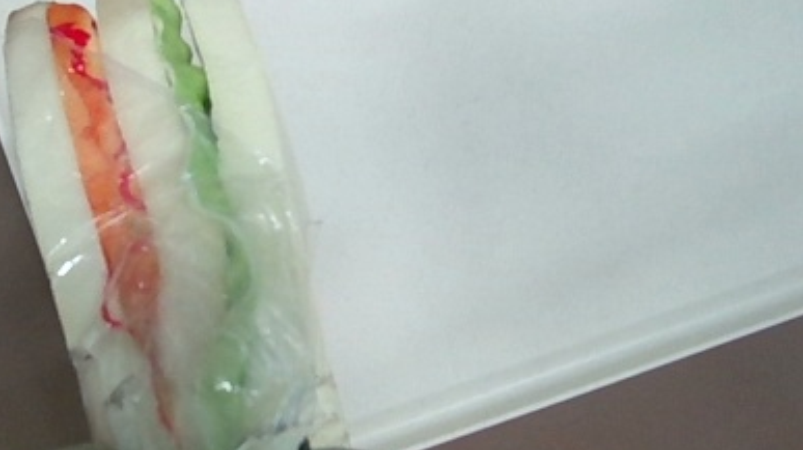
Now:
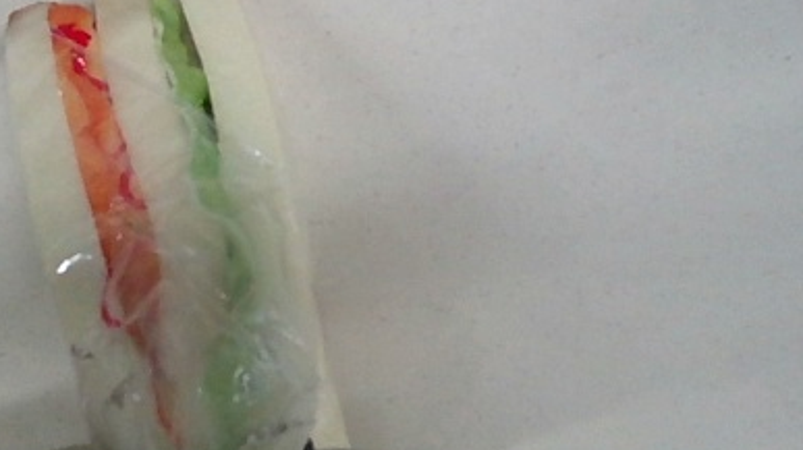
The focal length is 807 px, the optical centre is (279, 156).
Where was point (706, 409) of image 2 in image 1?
[518, 297]
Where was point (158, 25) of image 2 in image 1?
moved
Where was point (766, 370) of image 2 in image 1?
[548, 274]
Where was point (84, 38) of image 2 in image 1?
moved
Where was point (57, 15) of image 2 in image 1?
moved
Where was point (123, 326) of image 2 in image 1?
moved
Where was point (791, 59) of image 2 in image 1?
[554, 106]
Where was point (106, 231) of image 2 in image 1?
moved
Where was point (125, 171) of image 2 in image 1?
moved
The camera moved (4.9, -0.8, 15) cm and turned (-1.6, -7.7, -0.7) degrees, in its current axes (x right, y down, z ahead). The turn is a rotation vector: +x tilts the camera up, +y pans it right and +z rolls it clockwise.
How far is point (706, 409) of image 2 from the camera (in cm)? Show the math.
Match in image 1: (518, 297)
Lens distortion: small
Without the rotation = (518, 297) rotated by (1.6, 7.7, 0.7) degrees = (638, 284)
Shift in y = 284 − 409 = -125 px
Pixels from centre = 284 − 156 = 128 px
Depth = (focal length × move down − pixels from centre × move ahead) ÷ shift = (807 × (-0.8) − 128 × 15) ÷ (-125) = (-645.6 − 1920) ÷ (-125) = -2565.6 ÷ (-125) = 20.5 cm
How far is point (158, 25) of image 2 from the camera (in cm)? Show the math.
Match in image 1: it moved, so can't triangulate
Estimated depth ≈ 16.4 cm
